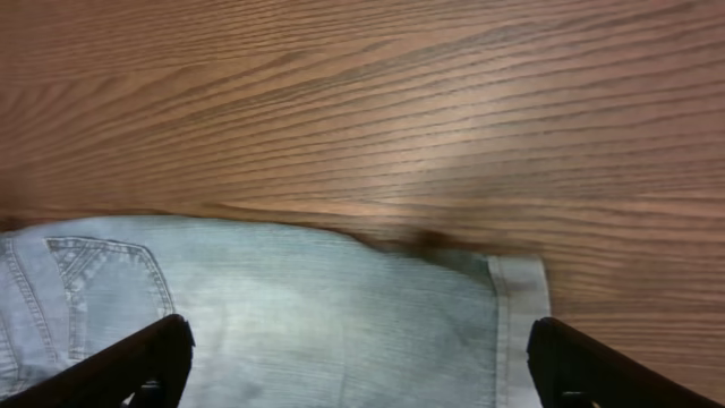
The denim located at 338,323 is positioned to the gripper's left.
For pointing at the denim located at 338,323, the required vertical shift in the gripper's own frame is down.
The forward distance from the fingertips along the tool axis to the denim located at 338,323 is 6.6 inches.
